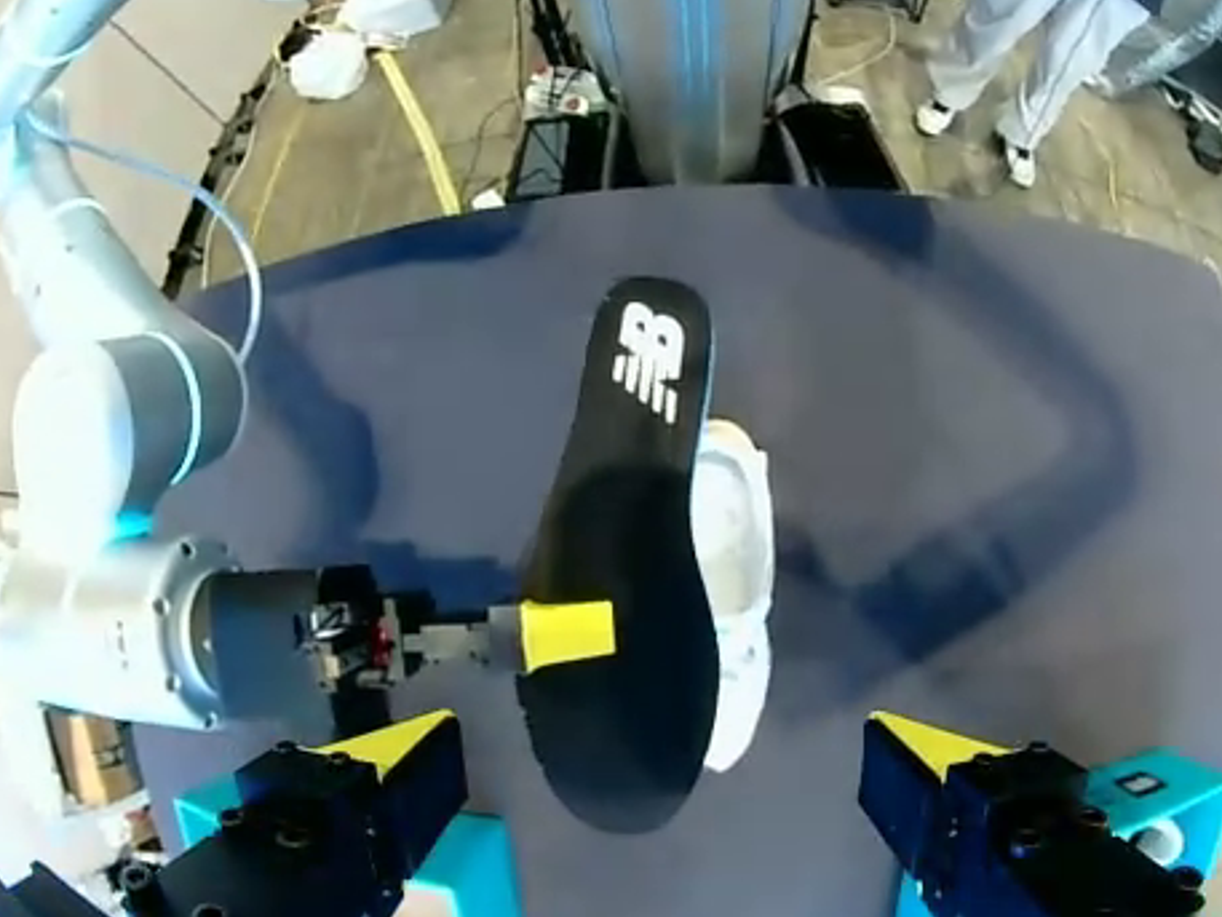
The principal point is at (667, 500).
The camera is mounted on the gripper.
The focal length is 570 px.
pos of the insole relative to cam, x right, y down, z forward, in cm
(-1.4, 2.8, 23.3)
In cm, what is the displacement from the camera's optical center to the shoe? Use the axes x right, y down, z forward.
(6.0, 3.4, 41.4)
